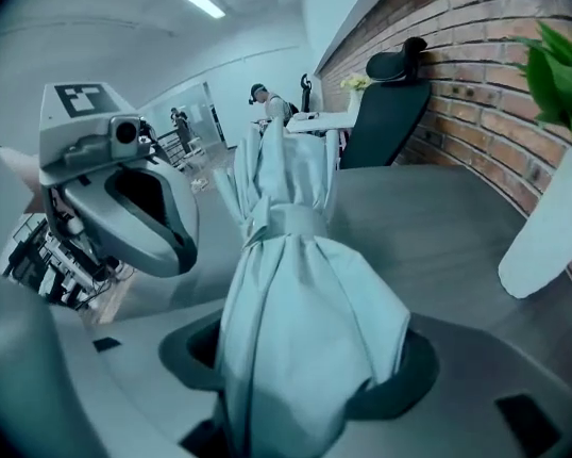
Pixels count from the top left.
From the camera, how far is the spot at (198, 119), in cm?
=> Roughly 357.7 cm
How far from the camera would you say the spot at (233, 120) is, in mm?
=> Roughly 3432 mm
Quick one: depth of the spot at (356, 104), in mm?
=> Roughly 843 mm
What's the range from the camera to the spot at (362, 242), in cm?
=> Roughly 21.3 cm
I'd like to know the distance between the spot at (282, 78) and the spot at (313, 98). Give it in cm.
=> Roughly 83.4 cm
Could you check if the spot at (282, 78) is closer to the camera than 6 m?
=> Yes
